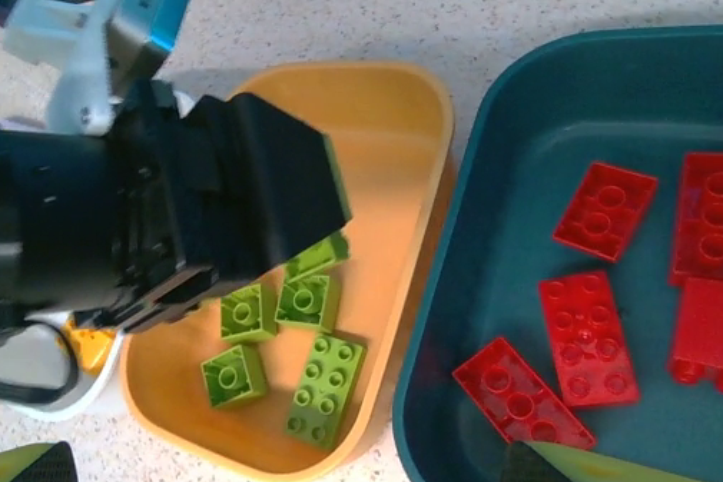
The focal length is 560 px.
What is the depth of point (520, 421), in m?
0.270
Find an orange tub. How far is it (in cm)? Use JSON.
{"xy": [384, 113], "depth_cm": 36.3}
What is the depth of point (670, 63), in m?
0.270
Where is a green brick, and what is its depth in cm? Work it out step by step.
Position in the image: (337, 358)
Edges: (307, 441), (341, 339)
Apparent size = sqrt((341 - 307)^2 + (441 - 339)^2) = 108 px
Real size ≈ 6.2 cm
Depth = focal length * real size / apparent size = 560 * 6.2 / 108 = 32.1 cm
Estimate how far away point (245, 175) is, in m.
0.176
